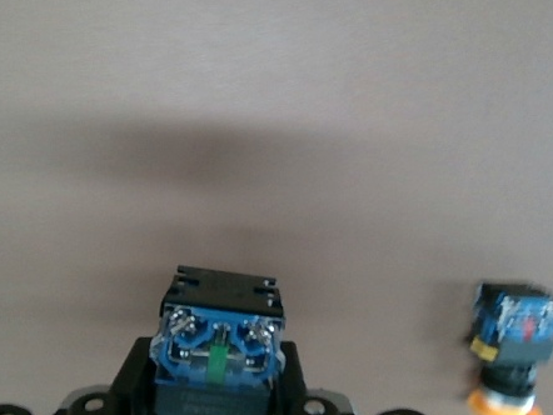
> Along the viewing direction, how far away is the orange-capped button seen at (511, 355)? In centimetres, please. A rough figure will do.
Roughly 28 cm.
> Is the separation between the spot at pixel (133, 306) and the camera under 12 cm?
No.
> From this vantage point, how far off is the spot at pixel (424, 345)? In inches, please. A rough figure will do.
Roughly 12 in.
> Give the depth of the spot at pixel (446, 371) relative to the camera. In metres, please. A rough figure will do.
Roughly 0.31 m.
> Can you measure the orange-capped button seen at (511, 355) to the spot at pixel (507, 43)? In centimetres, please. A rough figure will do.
Roughly 17 cm.
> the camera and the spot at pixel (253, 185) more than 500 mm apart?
No.
